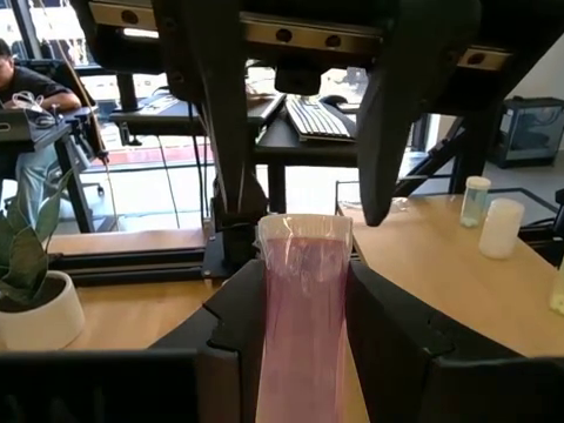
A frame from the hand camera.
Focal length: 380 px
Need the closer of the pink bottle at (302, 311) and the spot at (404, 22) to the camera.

The pink bottle at (302, 311) is the nearer one.

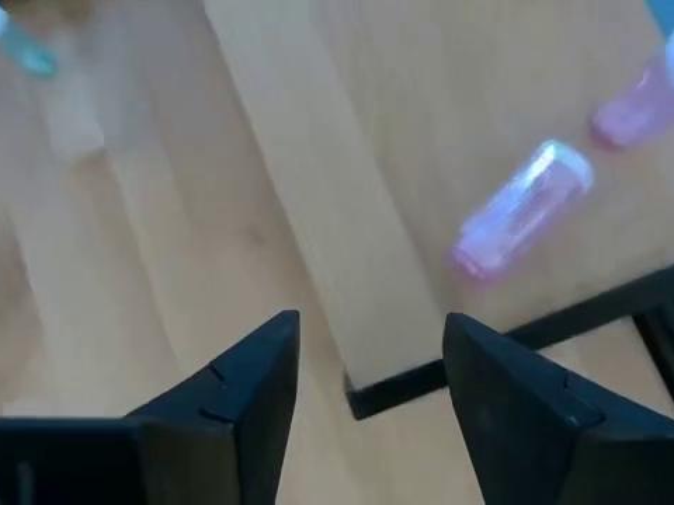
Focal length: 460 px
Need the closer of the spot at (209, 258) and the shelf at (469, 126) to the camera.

The shelf at (469, 126) is the nearer one.

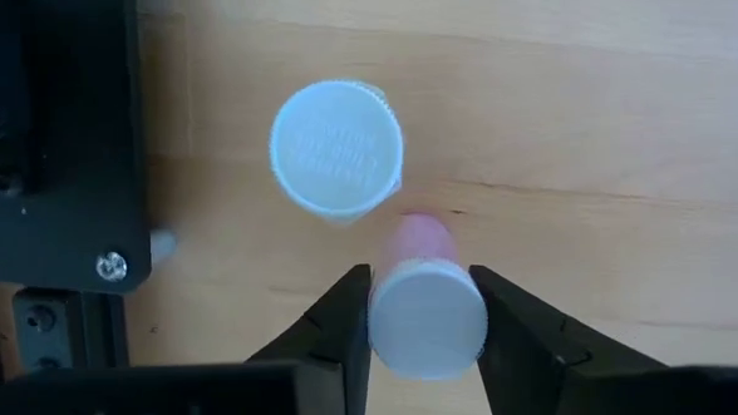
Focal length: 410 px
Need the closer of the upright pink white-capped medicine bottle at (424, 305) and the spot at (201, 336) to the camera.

The upright pink white-capped medicine bottle at (424, 305) is the nearer one.

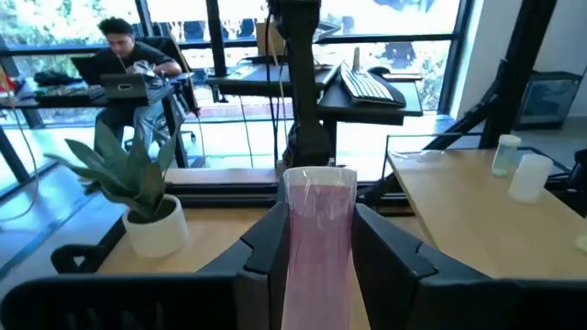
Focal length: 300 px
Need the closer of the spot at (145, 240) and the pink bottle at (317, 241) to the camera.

The pink bottle at (317, 241) is the nearer one.

